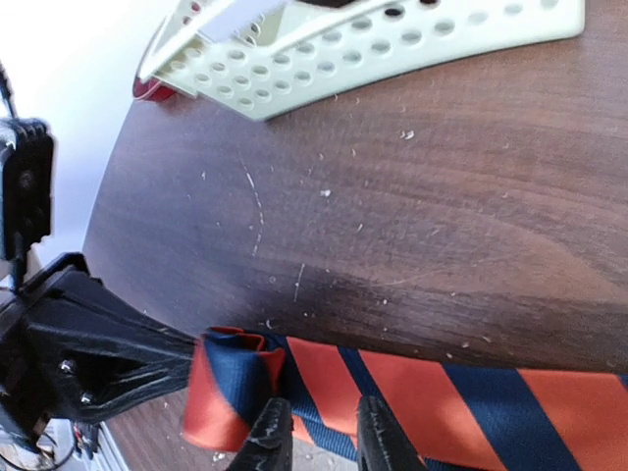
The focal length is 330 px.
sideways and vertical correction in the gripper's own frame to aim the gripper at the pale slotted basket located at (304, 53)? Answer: left: 8 millimetres / up: 108 millimetres
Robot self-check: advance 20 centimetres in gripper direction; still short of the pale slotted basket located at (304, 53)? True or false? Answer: false
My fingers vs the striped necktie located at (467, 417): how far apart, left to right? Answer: right: 44 millimetres
